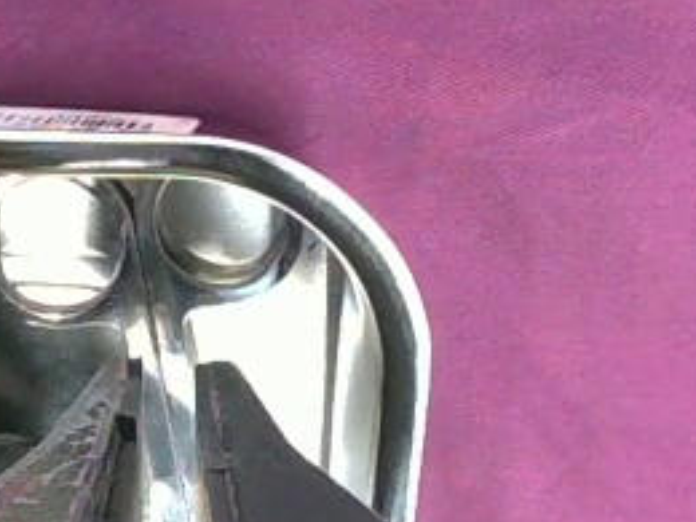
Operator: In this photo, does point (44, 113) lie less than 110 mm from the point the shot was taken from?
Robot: No.
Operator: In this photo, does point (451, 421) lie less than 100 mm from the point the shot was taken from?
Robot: No.
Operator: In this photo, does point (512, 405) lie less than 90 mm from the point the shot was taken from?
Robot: No.
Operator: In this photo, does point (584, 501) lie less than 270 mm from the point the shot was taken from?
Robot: Yes.
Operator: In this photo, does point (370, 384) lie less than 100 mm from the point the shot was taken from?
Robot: No.
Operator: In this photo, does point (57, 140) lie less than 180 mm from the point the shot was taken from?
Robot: Yes.
